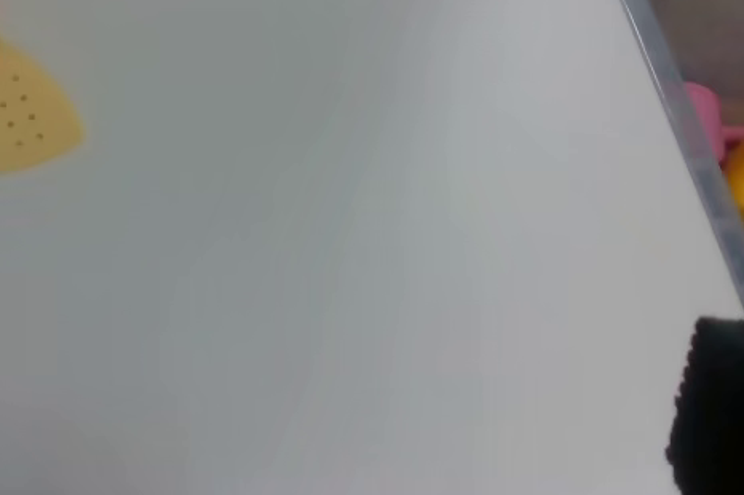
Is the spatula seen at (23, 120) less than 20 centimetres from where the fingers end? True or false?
False
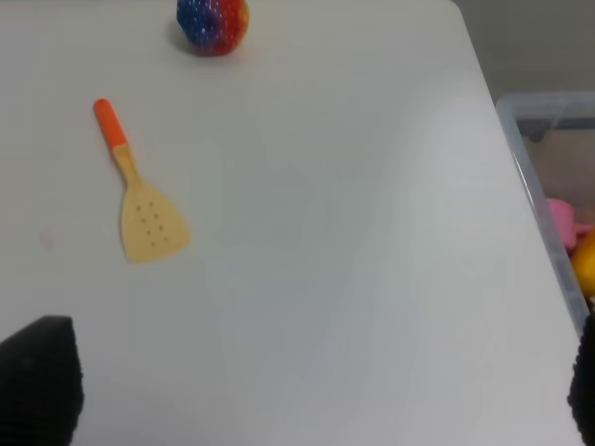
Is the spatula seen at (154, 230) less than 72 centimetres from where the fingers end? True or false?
True
